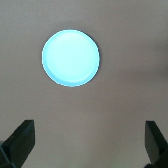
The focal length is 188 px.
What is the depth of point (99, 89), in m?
0.639
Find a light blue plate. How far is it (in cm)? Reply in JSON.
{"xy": [71, 58], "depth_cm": 61.7}
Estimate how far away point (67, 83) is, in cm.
62.5
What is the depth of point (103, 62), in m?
0.621
